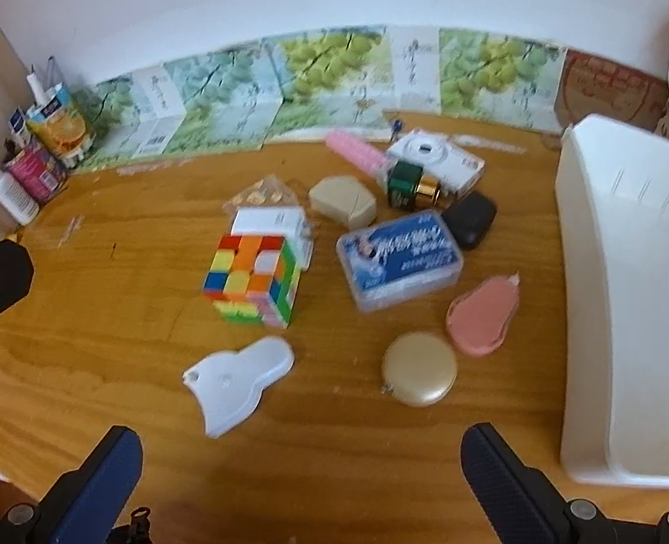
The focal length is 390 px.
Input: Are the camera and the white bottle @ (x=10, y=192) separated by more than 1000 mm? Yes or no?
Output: no
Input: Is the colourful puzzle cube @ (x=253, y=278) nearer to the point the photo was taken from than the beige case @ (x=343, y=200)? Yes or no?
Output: yes
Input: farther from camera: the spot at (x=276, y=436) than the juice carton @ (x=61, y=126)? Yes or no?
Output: no
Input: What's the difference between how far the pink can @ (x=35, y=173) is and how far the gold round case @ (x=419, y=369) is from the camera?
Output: 198 mm
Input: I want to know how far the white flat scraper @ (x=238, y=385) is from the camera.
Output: 273 mm
